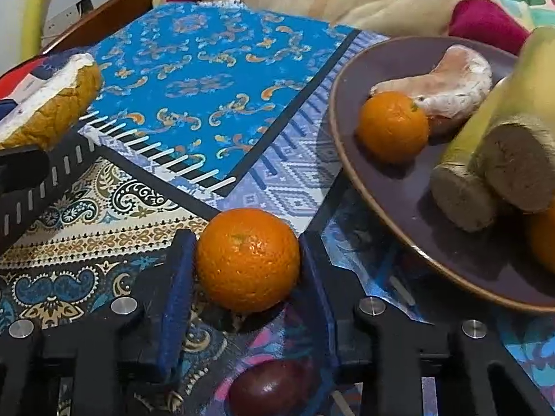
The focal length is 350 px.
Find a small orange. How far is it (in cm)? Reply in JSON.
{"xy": [246, 254], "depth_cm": 9.8}
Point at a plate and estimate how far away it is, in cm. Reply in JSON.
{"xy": [492, 262], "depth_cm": 10.6}
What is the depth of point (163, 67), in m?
0.238
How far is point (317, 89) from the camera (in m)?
0.205
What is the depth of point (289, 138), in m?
0.179
